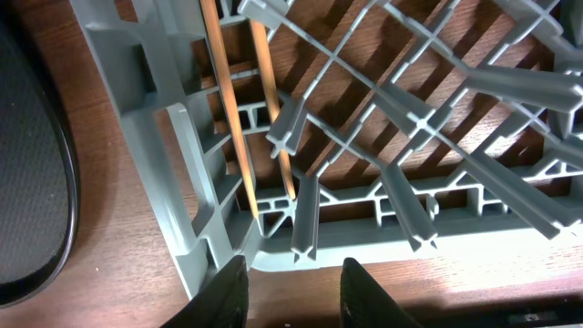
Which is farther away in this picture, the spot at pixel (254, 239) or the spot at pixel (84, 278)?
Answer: The spot at pixel (84, 278)
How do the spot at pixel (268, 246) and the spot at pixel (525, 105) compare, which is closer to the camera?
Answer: The spot at pixel (525, 105)
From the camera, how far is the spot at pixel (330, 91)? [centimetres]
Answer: About 19.7 centimeters
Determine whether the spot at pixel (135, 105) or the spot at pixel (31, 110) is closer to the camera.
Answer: The spot at pixel (135, 105)
